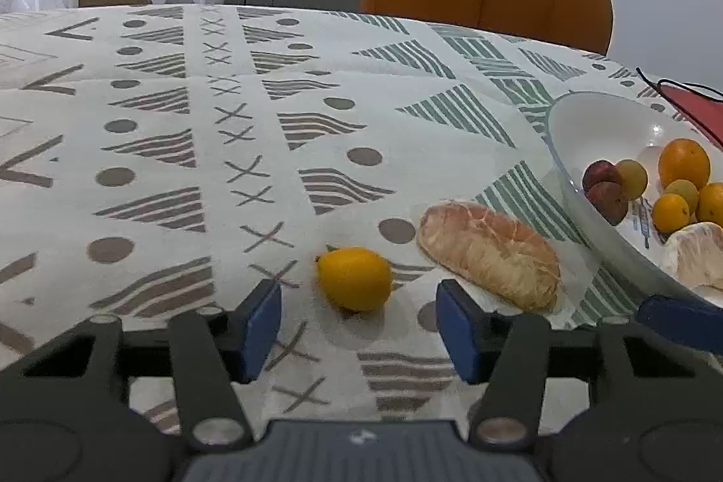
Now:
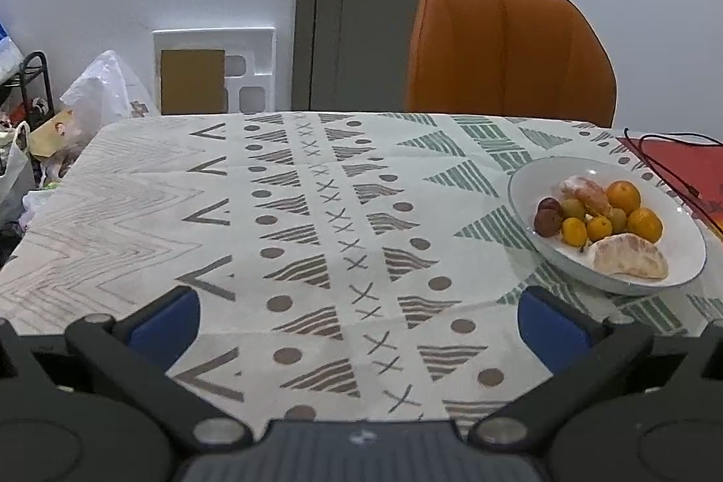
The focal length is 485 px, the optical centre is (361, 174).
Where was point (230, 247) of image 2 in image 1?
[42, 230]
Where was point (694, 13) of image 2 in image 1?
out of view
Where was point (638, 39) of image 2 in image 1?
out of view
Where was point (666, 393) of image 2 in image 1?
on the gripper
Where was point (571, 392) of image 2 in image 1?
on the gripper
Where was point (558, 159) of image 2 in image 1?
[599, 96]
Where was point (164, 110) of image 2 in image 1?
hidden
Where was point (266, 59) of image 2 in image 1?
out of view
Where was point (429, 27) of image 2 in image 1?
out of view
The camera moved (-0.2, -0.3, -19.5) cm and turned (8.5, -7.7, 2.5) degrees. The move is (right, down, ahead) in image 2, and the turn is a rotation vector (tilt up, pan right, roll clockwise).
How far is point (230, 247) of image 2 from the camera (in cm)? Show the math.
In image 1: (42, 230)
Lens distortion: too large to triangulate
Estimated depth ≈ 36.9 cm
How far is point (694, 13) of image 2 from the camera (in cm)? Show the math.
In image 1: out of view, so can't triangulate
Estimated depth ≈ 95.3 cm
